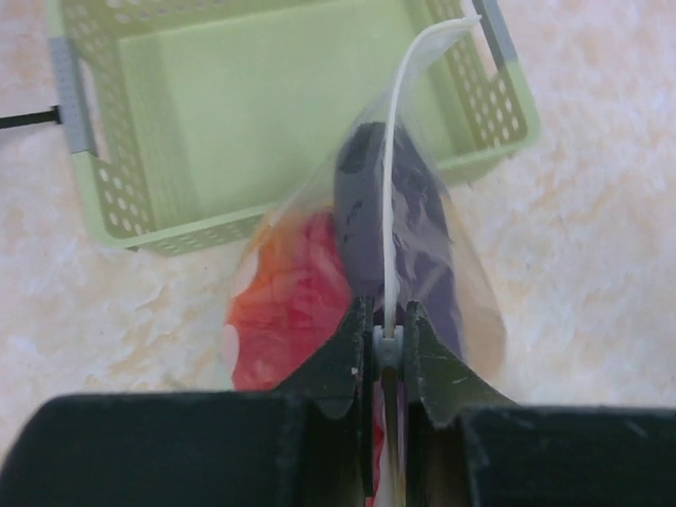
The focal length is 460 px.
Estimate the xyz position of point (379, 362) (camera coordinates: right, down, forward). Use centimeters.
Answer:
(1.1, 2.7, 11.4)

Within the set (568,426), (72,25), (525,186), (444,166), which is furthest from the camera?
(525,186)

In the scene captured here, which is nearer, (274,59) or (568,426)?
(568,426)

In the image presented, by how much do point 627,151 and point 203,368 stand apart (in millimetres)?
404

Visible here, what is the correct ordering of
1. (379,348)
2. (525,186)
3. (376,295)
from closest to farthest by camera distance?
(379,348) → (376,295) → (525,186)

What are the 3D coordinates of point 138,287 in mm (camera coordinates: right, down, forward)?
(-148, 26, 359)

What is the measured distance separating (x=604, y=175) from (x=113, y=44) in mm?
432

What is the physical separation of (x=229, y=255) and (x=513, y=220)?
0.766 feet

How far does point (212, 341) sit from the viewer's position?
351mm

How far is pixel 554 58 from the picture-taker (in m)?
0.404

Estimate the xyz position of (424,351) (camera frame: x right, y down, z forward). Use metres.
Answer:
(0.019, 0.021, 0.097)

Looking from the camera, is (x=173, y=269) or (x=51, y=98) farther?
(x=51, y=98)

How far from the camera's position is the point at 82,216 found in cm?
36.9

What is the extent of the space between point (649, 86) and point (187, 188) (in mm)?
427

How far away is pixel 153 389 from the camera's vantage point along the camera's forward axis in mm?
344

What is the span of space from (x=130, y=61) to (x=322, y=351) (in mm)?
382

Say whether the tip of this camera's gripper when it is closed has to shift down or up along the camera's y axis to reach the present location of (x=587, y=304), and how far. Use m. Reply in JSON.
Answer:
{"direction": "down", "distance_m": 0.023}

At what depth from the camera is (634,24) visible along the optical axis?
413 mm

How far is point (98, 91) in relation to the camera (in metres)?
0.336

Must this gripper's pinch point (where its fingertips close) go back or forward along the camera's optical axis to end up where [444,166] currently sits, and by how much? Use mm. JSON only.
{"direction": "forward", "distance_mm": 154}

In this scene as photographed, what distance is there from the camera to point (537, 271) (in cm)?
36.4

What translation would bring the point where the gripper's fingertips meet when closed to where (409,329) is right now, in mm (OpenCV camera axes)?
(1, 0, -33)

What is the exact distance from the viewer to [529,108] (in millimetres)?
305

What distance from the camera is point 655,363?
35.0cm

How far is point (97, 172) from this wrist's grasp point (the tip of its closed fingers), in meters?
0.228

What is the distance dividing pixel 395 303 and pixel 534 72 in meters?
0.360

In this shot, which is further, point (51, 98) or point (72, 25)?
point (51, 98)
